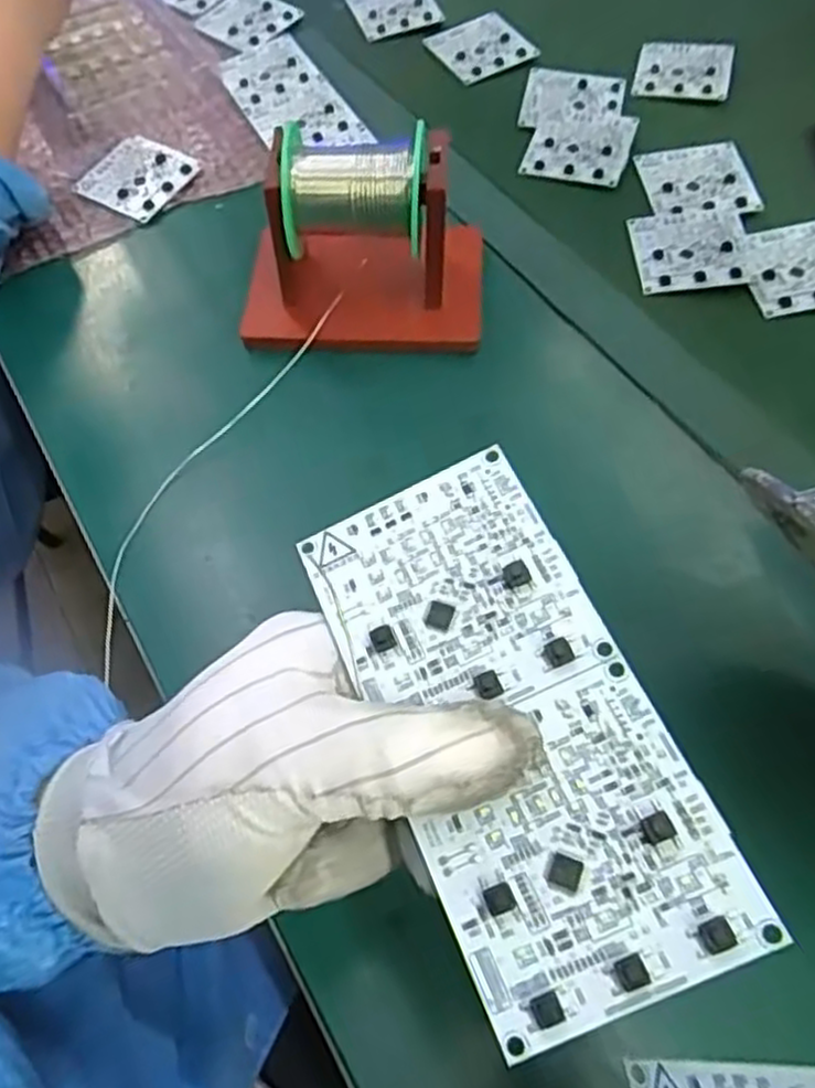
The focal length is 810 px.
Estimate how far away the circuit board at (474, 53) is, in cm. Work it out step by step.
Edge pixels: (423, 40), (539, 54)
True size ≈ 9.4 cm
Size in the image = sqrt((539 - 423)^2 + (54 - 40)^2) = 117 px
Distance = focal length * true size / size in the image = 810 * 9.4 / 117 = 65.1 cm
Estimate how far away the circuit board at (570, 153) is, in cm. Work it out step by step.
Edge pixels: (523, 154), (630, 154)
True size ≈ 7.6 cm
Size in the image = 630 - 523 = 107 px
Distance = focal length * true size / size in the image = 810 * 7.6 / 107 = 57.5 cm
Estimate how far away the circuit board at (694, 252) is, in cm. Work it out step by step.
Edge pixels: (629, 236), (746, 236)
True size ≈ 7.4 cm
Size in the image = 746 - 629 = 117 px
Distance = focal length * true size / size in the image = 810 * 7.4 / 117 = 51.2 cm
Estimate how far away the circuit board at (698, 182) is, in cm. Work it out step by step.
Edge pixels: (644, 191), (750, 176)
True size ≈ 7.2 cm
Size in the image = sqrt((750 - 644)^2 + (191 - 176)^2) = 107 px
Distance = focal length * true size / size in the image = 810 * 7.2 / 107 = 54.5 cm
